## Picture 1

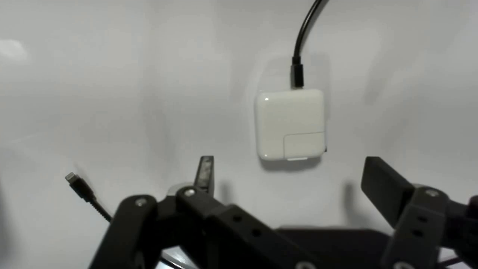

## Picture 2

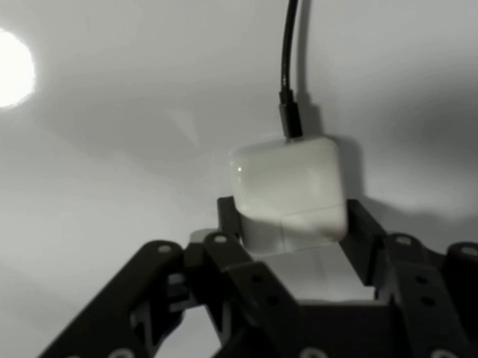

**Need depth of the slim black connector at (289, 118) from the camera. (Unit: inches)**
roughly 6.4 inches

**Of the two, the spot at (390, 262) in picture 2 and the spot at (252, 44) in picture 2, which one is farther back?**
the spot at (252, 44) in picture 2

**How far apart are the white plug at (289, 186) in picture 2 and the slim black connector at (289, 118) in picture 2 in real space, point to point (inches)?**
roughly 1.2 inches

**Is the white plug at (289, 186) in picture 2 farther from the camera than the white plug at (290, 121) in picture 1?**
nope

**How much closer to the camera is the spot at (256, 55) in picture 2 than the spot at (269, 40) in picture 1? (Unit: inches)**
1.2 inches

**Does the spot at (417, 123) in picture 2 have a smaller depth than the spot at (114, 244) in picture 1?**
nope

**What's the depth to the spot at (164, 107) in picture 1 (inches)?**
roughly 8.1 inches

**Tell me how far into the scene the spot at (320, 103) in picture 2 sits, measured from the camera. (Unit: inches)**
roughly 6.6 inches

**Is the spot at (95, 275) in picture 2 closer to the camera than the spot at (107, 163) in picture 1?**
yep

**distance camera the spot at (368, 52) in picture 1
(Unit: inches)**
roughly 7.6 inches

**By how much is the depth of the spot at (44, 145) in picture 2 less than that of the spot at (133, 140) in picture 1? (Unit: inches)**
1.7 inches

